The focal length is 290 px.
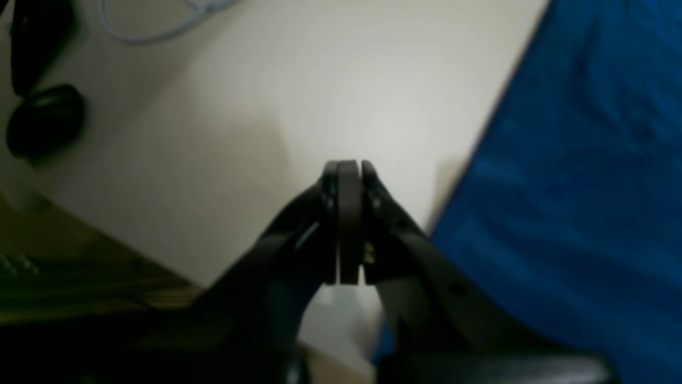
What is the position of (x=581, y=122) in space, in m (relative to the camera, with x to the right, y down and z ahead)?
(0.126, -0.039, 0.154)

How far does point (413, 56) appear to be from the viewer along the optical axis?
0.631ft

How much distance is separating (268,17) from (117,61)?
183 millimetres

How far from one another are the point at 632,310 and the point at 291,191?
197 mm

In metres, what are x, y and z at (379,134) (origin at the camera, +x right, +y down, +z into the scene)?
(0.021, -0.040, 0.191)

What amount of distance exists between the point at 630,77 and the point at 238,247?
0.258m

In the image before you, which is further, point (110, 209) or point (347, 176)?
point (110, 209)

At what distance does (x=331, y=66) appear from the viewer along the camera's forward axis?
214 millimetres

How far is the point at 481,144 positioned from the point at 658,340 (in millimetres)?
121

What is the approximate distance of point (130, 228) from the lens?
0.247m

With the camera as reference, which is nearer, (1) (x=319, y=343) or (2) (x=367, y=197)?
(2) (x=367, y=197)

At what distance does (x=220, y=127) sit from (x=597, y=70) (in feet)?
0.840

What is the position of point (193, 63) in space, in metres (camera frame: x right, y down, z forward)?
(-0.141, -0.122, 0.266)

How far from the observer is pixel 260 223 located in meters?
0.210

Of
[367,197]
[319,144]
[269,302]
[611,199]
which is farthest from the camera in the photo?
[319,144]

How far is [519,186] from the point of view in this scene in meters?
0.158

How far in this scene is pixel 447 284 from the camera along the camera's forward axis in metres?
0.063

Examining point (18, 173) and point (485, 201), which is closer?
point (485, 201)

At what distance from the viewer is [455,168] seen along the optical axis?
17.1 centimetres

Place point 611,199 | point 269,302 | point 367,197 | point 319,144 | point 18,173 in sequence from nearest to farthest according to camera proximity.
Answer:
point 269,302, point 367,197, point 611,199, point 319,144, point 18,173

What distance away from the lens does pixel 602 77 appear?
0.507 feet

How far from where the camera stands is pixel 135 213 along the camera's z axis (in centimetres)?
24.9

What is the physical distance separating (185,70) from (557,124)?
29.8cm
